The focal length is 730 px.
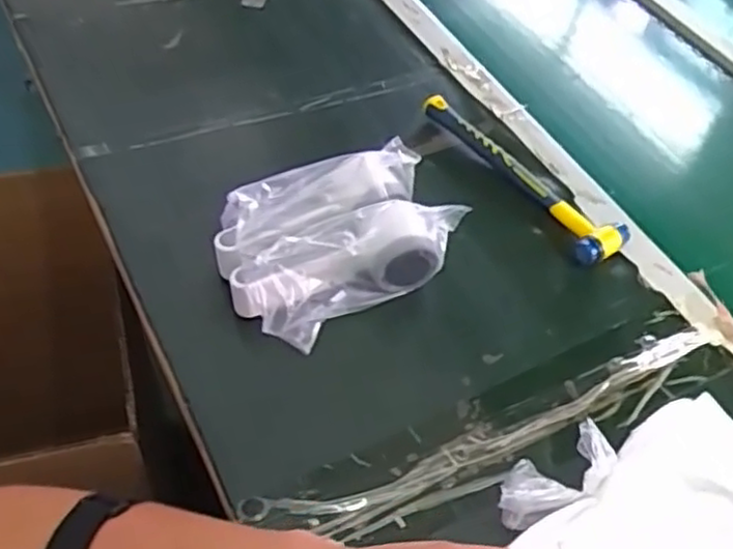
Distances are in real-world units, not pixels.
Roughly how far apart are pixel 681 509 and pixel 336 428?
237mm

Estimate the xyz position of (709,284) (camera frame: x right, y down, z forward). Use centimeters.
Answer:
(31.8, 0.9, 66.7)

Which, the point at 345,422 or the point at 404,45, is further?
the point at 404,45

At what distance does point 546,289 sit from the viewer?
624 mm

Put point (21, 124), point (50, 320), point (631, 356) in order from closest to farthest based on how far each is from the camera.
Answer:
point (631, 356) → point (50, 320) → point (21, 124)

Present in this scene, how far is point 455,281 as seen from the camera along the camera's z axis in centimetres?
62.2

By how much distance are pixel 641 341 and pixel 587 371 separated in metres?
0.062

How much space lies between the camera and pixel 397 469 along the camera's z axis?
508 millimetres

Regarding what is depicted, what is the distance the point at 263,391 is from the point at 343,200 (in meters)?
0.166

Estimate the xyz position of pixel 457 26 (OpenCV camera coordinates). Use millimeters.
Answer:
(119, -322, 963)

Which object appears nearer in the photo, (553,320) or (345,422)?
(345,422)

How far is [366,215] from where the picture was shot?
0.579m

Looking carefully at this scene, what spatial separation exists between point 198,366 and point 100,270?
45.0cm

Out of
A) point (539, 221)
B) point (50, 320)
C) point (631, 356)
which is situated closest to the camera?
point (631, 356)

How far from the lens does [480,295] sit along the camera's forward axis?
0.617 m

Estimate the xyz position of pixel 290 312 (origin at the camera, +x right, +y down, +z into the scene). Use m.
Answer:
(-0.058, 0.029, 0.568)

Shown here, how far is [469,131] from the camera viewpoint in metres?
0.731

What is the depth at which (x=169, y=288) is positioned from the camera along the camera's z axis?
23.76 inches

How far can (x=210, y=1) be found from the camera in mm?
864

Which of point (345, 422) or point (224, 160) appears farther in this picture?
point (224, 160)

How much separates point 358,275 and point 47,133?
1609mm

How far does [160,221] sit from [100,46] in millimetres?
270

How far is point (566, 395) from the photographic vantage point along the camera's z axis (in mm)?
561
